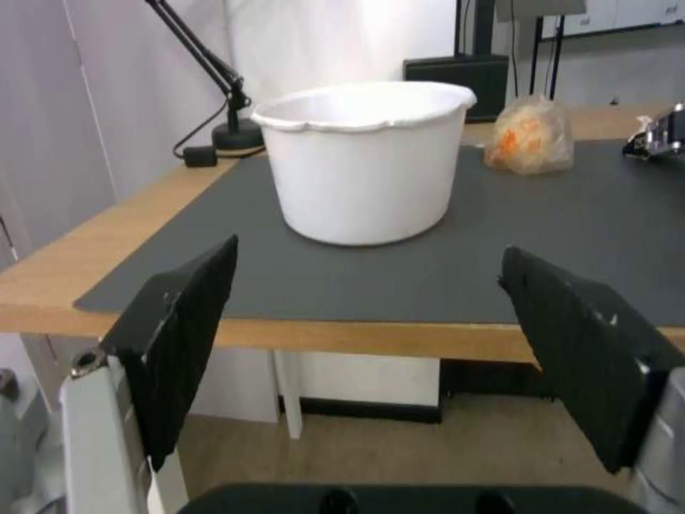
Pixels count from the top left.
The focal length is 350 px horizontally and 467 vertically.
the bowl located at (364,160) observed depth: 11 inches
the surface at (596,306) range from camera: 3 inches
camera depth of the surface at (124,248): 15 inches
the surface at (148,121) z-depth: 36 inches
the surface at (245,138) distance from viewpoint: 27 inches
